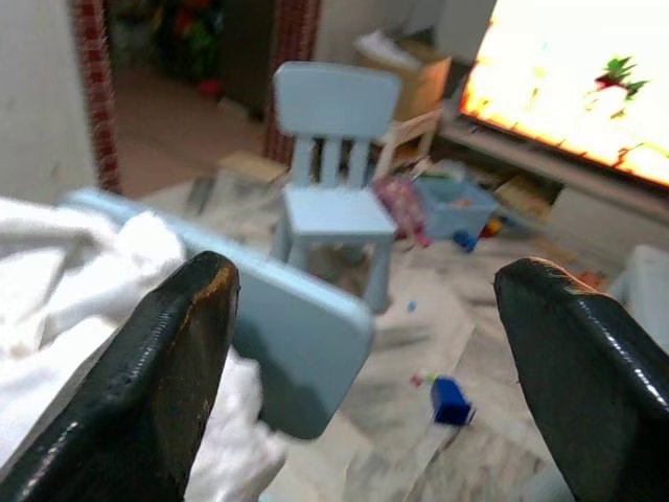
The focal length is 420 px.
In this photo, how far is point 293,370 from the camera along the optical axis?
42.2 centimetres

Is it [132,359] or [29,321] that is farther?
[29,321]

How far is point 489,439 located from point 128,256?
100.7 centimetres

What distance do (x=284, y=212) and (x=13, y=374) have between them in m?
1.093

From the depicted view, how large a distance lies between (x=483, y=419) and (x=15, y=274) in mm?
1082

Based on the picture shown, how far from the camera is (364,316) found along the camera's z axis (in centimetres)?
39.0

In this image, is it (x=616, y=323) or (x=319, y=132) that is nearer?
(x=616, y=323)

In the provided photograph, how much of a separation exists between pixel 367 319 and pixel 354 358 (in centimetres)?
3.8

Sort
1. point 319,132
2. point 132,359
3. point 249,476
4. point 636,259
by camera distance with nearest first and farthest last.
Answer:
1. point 132,359
2. point 249,476
3. point 636,259
4. point 319,132

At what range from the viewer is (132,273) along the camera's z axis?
30.4 cm

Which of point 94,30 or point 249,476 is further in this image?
point 94,30

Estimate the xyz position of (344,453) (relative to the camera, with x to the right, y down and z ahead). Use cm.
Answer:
(2.2, 46.4, 94.6)

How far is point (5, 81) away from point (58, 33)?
16.2cm

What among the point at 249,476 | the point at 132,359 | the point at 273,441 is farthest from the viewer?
the point at 273,441

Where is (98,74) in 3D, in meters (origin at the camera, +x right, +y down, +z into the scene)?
(-0.613, -0.451, 1.081)

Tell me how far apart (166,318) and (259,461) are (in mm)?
273

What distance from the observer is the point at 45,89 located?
3.316 feet

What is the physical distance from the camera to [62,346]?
0.238 metres

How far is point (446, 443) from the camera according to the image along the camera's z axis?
3.305 ft

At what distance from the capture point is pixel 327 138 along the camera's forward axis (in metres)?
1.273

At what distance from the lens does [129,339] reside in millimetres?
63

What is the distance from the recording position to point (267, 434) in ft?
1.085

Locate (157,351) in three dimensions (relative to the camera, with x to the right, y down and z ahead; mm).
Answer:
(-26, 15, 62)
